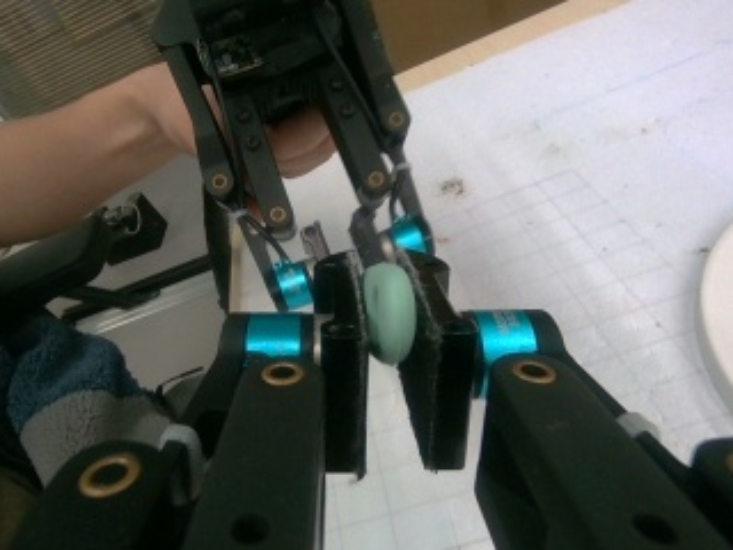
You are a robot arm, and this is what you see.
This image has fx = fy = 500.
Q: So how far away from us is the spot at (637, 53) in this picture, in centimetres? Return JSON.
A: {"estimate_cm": 40.8}
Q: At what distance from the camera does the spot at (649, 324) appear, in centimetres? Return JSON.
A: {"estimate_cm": 24.2}
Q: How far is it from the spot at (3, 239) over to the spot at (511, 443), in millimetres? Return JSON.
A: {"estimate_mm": 386}
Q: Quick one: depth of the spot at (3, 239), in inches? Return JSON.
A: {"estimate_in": 13.0}
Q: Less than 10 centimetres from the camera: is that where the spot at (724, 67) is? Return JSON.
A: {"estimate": false}
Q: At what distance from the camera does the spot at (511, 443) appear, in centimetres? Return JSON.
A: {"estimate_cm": 6.5}
